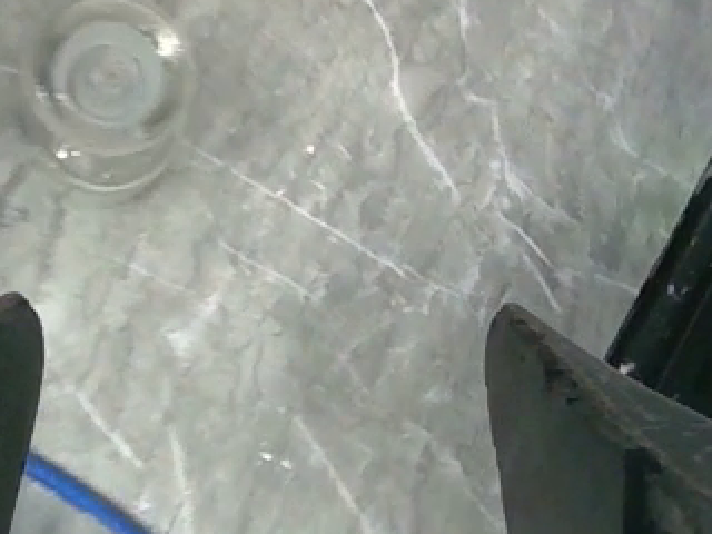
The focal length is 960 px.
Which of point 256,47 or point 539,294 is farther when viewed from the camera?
point 539,294

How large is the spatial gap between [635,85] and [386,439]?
0.528ft

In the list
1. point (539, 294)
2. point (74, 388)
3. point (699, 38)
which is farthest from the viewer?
point (699, 38)

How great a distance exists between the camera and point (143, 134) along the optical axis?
0.300m

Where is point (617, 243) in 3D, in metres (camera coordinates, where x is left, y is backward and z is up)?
(-0.095, -0.356, 0.009)

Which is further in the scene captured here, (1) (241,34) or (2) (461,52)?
(2) (461,52)

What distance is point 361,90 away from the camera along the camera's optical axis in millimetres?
328

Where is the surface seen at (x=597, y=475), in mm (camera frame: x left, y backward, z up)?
(-24, -98, -20)

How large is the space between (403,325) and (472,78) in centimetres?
9.1

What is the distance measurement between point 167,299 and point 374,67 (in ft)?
0.348

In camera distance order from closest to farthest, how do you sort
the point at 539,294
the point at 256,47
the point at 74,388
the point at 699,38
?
the point at 74,388
the point at 256,47
the point at 539,294
the point at 699,38

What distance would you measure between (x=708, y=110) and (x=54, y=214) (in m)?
0.245

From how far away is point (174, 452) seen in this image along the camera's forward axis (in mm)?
304

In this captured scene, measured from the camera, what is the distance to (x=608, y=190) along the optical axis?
35.6 cm

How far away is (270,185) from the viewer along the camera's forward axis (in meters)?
0.316

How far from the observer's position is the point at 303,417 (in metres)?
0.317

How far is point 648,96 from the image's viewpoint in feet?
1.192

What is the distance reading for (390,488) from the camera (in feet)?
1.067

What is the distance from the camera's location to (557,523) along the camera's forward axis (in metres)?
0.112

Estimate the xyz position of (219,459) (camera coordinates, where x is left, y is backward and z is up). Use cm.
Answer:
(4.4, -30.8, -6.1)

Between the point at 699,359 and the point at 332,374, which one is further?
the point at 699,359

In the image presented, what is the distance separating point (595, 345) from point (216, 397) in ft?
0.451

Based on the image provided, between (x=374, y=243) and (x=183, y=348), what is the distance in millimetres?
73
